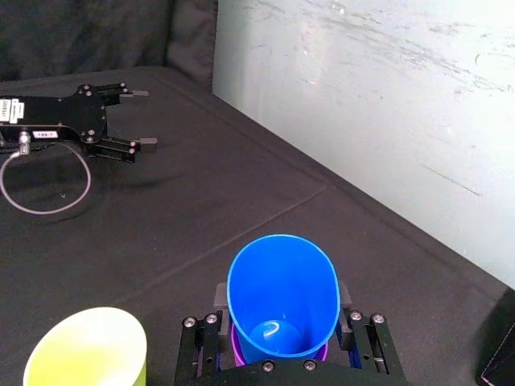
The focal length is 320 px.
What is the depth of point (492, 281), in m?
0.374
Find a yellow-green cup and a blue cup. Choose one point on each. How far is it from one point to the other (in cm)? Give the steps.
Yellow-green cup: pixel (89, 354), depth ≈ 21.1 cm
Blue cup: pixel (282, 298), depth ≈ 19.5 cm
Difference in the image plane ≈ 13.5 cm
Depth difference = 21.1 − 19.5 = 1.6 cm
Distance = √(difference in the image plane² + depth difference²) = √(13.5² + 1.6²) = 13.6 cm
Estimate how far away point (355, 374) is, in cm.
11.7
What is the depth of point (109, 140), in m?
0.340
